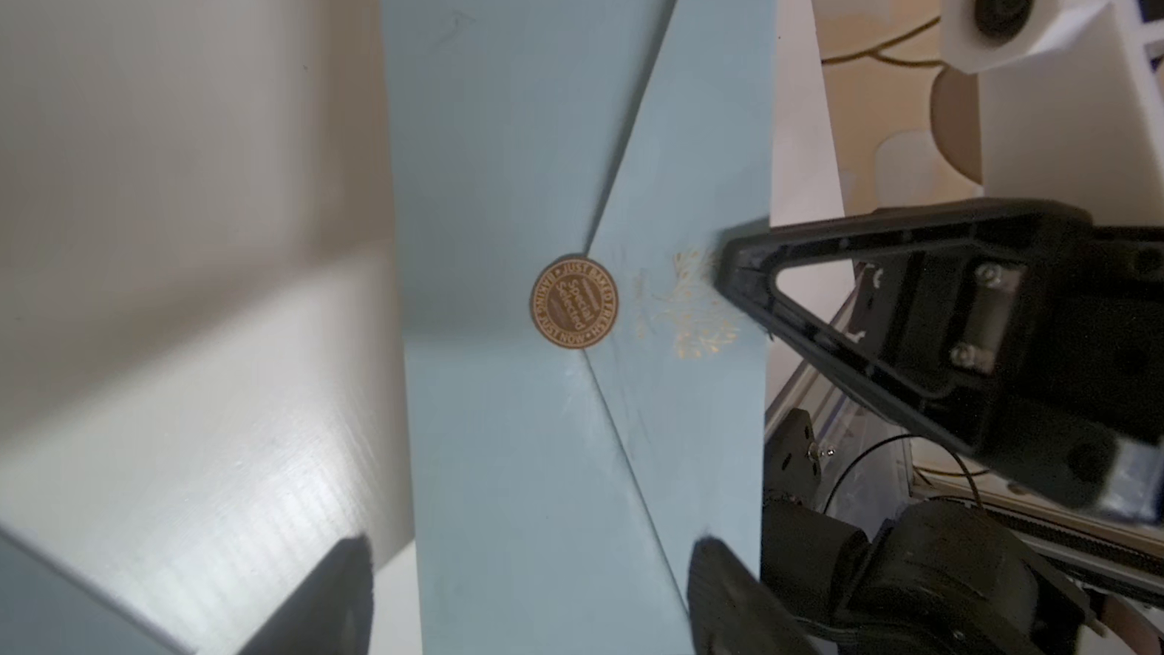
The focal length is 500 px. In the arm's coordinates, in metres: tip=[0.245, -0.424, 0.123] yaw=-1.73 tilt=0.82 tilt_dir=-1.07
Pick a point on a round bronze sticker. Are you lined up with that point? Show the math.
Round bronze sticker: at (572, 302)
Spot straight below the gripper: (344, 439)
Offset right in the picture ≈ 0.040 m
Offset up in the picture ≈ 0.045 m
Picture right, in the arm's axes = (cos(yaw), sin(yaw)) = (cos(-1.73), sin(-1.73)) = (-0.159, -0.987)
Picture up, in the arm's axes = (-sin(yaw), cos(yaw)) = (0.987, -0.159)
Move = offset right * picture right + offset up * picture up = 0.040 * (-0.159, -0.987) + 0.045 * (0.987, -0.159) = (0.038, -0.047) m
Goal = tip + move = (0.245, -0.424) + (0.038, -0.047) = (0.283, -0.471) m
Length of the move = sqrt(0.038^2 + (-0.047)^2) = 0.060 m
Lined up (within 0.02 m)? 0.060 >= 0.02, so no
